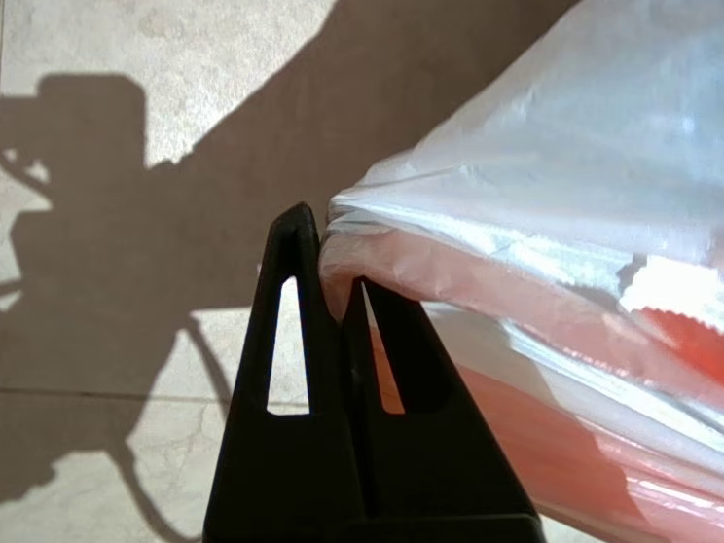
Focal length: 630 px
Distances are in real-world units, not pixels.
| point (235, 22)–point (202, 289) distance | 14.0cm. |
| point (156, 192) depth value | 31.6cm. |
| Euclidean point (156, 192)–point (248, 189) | 4.8cm. |
